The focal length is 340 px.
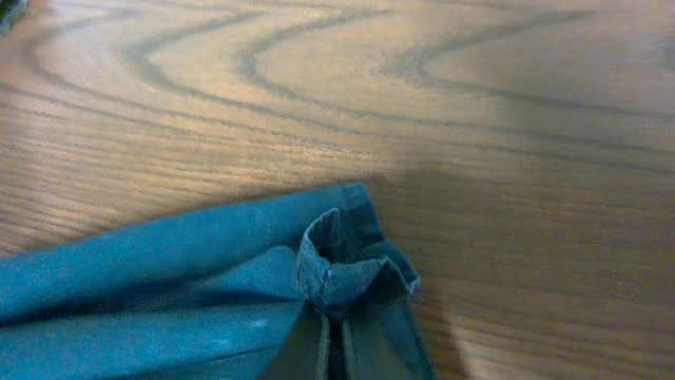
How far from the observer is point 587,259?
0.153m

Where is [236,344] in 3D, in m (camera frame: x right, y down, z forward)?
(-0.047, 0.075, 0.163)

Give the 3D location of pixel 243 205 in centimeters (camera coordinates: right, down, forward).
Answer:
(-5.0, 0.9, 18.7)

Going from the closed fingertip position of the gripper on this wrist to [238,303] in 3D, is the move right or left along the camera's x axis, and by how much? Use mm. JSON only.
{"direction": "left", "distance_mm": 48}

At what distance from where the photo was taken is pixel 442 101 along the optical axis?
0.192 metres

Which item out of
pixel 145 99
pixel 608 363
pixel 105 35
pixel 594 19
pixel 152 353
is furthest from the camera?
pixel 105 35

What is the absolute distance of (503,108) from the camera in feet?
0.602

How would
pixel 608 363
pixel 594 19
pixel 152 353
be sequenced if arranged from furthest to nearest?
pixel 594 19
pixel 152 353
pixel 608 363

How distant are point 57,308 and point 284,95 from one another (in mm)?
175

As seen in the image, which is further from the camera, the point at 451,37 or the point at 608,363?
the point at 451,37

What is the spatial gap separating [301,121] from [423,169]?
78 millimetres

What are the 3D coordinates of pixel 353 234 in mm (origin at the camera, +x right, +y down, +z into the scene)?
(10, 23, 171)

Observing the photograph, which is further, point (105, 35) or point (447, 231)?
point (105, 35)

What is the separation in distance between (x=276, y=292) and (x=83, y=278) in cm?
10.7

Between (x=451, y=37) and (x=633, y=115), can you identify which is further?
(x=451, y=37)

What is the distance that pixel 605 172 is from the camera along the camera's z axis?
16.3 cm

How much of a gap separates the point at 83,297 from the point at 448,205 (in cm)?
20.0

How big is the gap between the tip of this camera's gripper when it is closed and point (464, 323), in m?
0.089

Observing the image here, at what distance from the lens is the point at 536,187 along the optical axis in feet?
0.550

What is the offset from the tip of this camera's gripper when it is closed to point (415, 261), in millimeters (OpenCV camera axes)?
(40, 1, 73)

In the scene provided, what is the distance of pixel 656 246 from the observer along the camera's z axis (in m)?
0.150

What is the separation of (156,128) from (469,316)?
218 mm

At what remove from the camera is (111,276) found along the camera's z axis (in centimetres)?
18.1

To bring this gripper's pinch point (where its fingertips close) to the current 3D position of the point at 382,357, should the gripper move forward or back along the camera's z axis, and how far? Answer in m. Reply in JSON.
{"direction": "back", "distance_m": 0.033}

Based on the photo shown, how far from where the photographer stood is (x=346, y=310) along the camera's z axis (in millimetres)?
79

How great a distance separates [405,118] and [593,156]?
3.71 inches

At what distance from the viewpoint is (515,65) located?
7.47 inches
